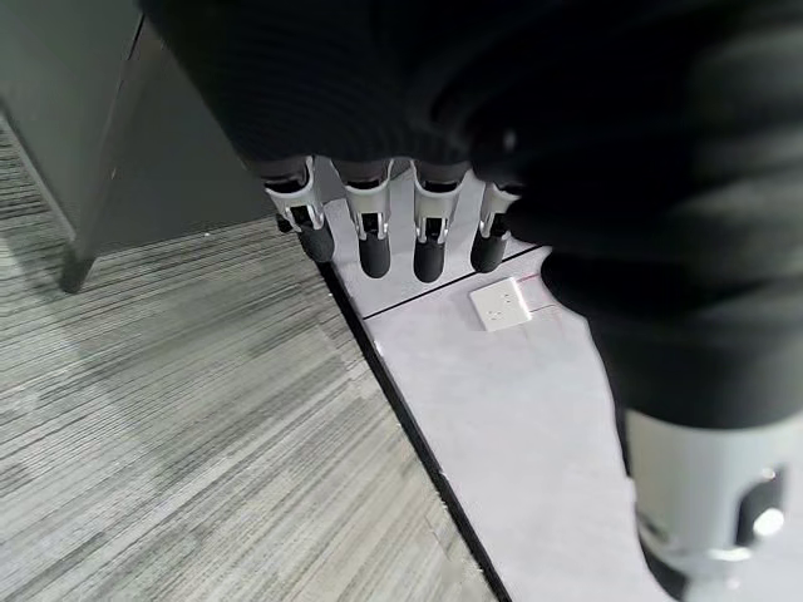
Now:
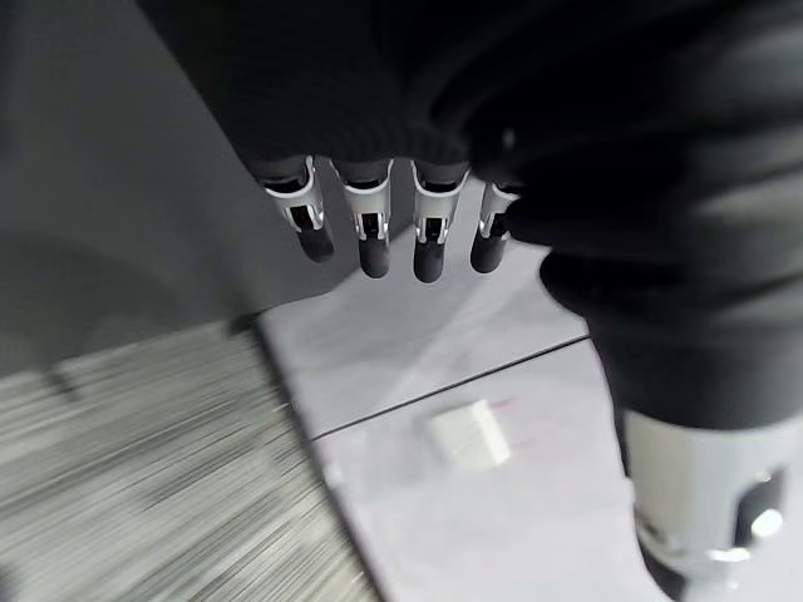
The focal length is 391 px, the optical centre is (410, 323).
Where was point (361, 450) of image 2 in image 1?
[405, 326]
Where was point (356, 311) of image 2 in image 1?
hidden
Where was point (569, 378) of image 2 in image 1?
hidden
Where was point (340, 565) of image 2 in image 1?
[386, 414]
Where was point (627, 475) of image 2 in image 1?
on the gripper
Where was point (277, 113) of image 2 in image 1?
on the gripper
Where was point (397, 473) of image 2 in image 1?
[436, 343]
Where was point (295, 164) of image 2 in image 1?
on the gripper
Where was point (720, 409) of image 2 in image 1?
on the gripper
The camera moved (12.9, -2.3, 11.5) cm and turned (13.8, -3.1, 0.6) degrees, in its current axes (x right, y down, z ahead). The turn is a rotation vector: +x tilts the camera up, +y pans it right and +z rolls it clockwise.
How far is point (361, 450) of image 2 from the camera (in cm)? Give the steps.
Same point in image 1: (405, 326)
Lens distortion: small
Without the rotation = (405, 326) rotated by (-13.8, 3.1, -0.6) degrees = (427, 422)
Disparity in x = 427 - 361 = 66 px
Pixels from centre = 427 - 410 = 17 px
Depth = (focal length × move right - pixels from centre × move ahead) / disparity = (391 × 12.9 - 17 × 11.5) / 66 = (5043.9 - 195.5) / 66 = 4848.4 / 66 = 73.5 cm
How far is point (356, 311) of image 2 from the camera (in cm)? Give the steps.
Same point in image 1: hidden, so can't triangulate
Depth ≈ 67.1 cm
